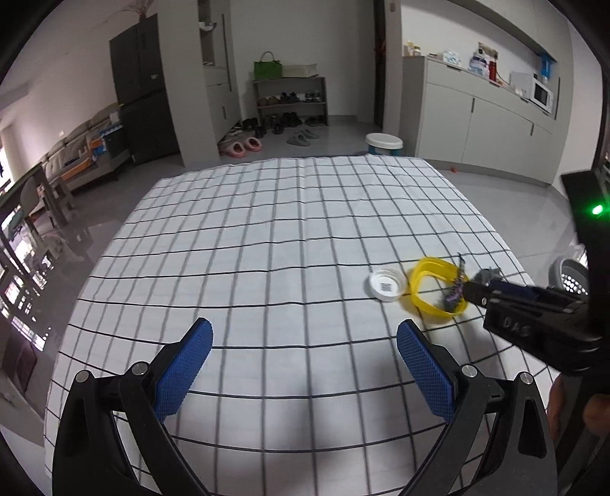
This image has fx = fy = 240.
Not the pixel distance, the real one: how far is the spot at pixel (150, 242) from the checked tablecloth at (267, 228)?
Answer:
~19.7 centimeters
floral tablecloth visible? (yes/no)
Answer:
no
